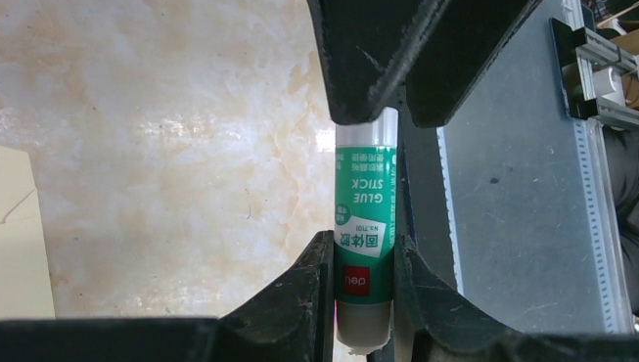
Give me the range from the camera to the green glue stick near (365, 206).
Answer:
The green glue stick near (365, 206) sits about 12.5 centimetres away.
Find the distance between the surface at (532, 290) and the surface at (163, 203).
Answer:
Straight line: 43.8 centimetres.
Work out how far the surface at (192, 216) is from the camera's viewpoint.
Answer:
Its depth is about 28.1 centimetres.
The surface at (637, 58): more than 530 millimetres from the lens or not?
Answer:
yes
